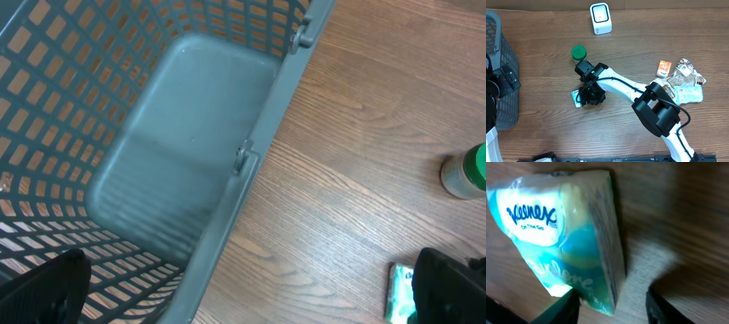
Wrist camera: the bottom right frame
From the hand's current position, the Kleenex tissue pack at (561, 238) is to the left.
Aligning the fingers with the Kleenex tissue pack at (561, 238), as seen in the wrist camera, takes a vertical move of 4.7 cm up.
